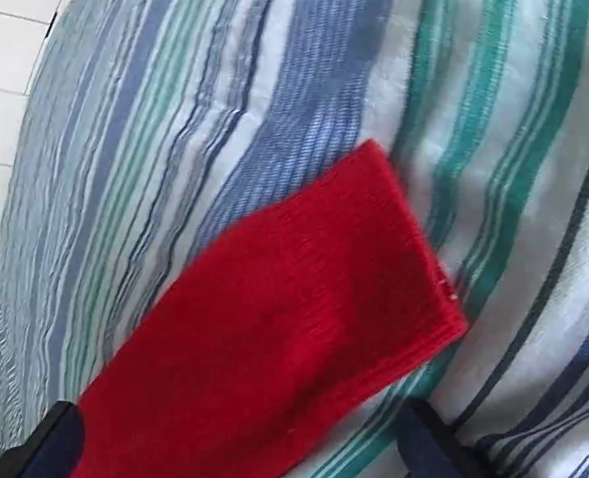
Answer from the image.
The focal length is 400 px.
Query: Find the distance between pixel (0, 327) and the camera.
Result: Around 96.4cm.
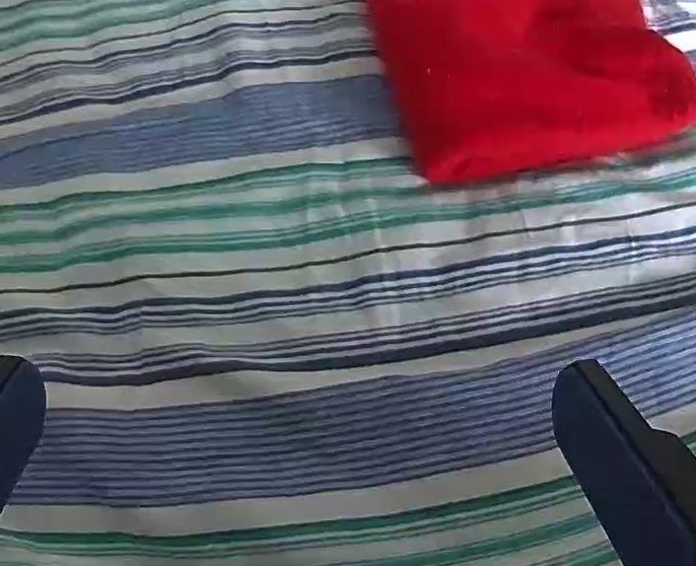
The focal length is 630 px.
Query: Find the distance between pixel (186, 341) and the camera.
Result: Around 30.4cm.
